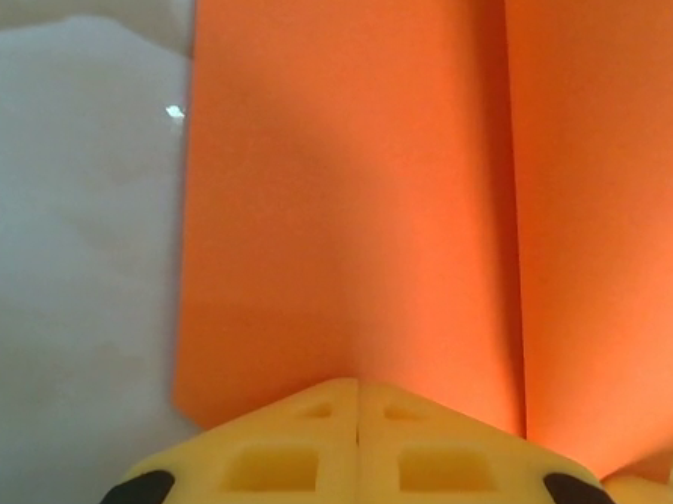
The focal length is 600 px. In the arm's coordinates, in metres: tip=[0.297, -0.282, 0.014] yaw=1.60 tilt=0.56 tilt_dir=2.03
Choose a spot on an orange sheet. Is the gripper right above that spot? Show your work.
Orange sheet: at (355, 245)
Where the gripper would land: (354, 406)
Offset right in the image ≈ 0.000 m
Offset up in the image ≈ 0.027 m
Image right, in the arm's axes = (cos(yaw), sin(yaw)) = (cos(1.60), sin(1.60)) = (-0.029, 1.000)
Image up, in the arm's axes = (-sin(yaw), cos(yaw)) = (-1.000, -0.029)
Move = offset right × image right + offset up × image up = 0.000 × (-0.029, 1.000) + 0.027 × (-1.000, -0.029) = (-0.027, -0.001) m
Goal = tip + move = (0.297, -0.282) + (-0.027, -0.001) = (0.270, -0.283) m
Distance to move = √((-0.027)² + (-0.001)²) = 0.027 m
Lined up (within 0.02 m)? 0.027 ≥ 0.02, so no
